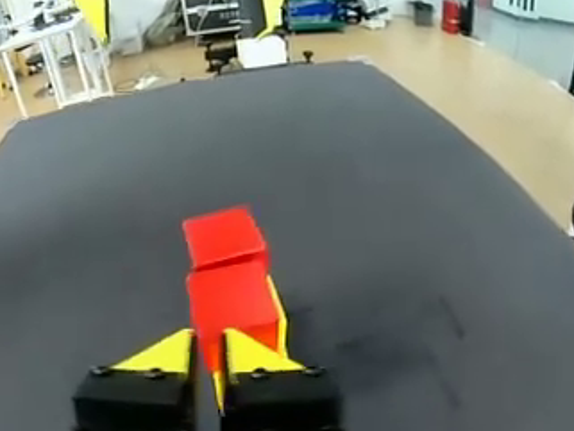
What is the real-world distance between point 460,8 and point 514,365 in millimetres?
4646

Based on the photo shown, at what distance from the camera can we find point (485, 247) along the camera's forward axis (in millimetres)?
308

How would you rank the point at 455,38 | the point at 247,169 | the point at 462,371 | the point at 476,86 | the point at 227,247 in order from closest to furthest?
the point at 227,247, the point at 462,371, the point at 247,169, the point at 476,86, the point at 455,38

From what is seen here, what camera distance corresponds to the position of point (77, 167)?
421 millimetres

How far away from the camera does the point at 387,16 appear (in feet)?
13.230

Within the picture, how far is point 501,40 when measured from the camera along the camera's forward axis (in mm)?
3364

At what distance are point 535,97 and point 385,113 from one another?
2860 mm

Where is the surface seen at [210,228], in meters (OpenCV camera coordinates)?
(-0.034, 0.006, 0.164)

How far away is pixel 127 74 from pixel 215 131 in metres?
3.061

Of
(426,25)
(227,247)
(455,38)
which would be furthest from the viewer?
(426,25)

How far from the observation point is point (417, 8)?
12.940 feet

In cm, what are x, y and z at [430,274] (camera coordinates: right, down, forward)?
(11.7, 4.8, 28.9)

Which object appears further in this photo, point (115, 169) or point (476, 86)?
point (476, 86)

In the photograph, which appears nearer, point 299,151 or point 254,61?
point 299,151

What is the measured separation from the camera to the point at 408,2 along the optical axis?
4.254 meters

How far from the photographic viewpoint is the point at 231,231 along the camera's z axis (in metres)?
0.163

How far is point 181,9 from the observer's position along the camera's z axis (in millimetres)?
3414

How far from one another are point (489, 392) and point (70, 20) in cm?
246.3

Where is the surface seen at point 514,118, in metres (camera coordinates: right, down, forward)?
(1.584, -0.619, 2.194)

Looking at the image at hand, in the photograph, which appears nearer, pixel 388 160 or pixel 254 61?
pixel 388 160

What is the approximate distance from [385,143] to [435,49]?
137.62 inches

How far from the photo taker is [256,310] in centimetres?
12.5
